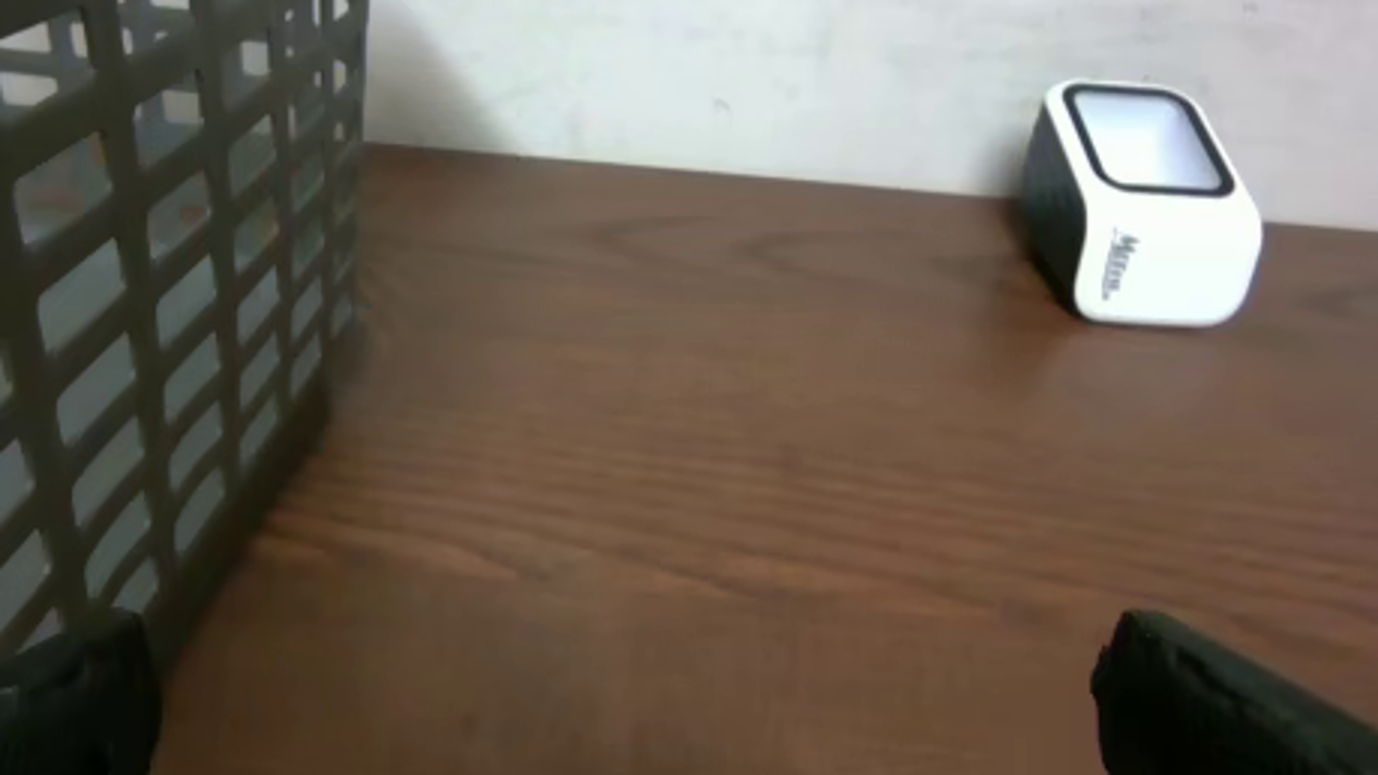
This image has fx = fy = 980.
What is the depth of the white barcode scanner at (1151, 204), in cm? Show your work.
True size ≈ 11.4 cm
Edge pixels: (1021, 197), (1255, 210)
Size in the image = √((1255 − 1021)² + (210 − 197)²) = 234 px
Depth = focal length × true size ÷ size in the image = 980 × 11.4 ÷ 234 = 47.7 cm
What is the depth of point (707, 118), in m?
0.60
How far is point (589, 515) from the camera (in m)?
0.35
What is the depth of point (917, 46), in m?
0.57
